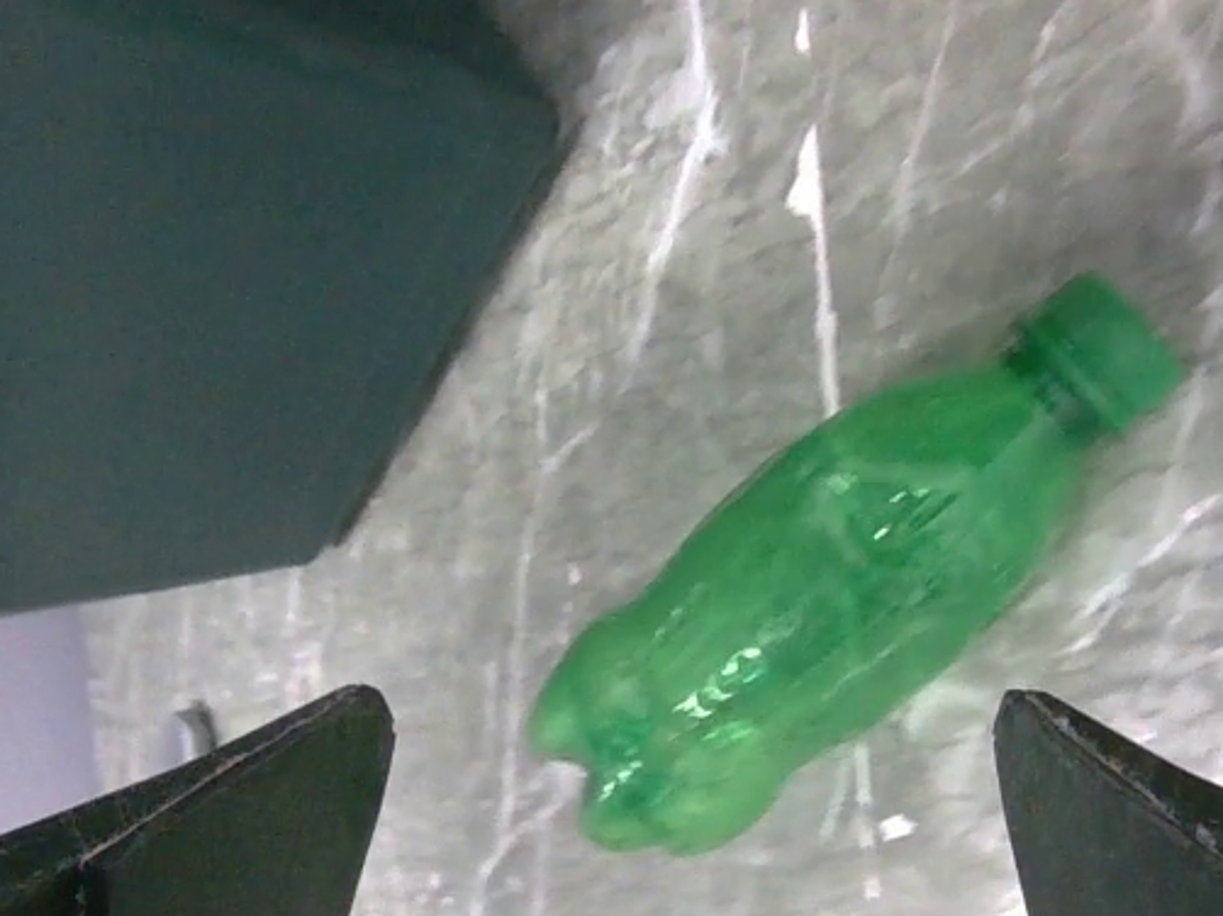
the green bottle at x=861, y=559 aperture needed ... 0.057 m.
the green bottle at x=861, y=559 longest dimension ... 0.157 m.
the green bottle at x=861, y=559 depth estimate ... 0.207 m.
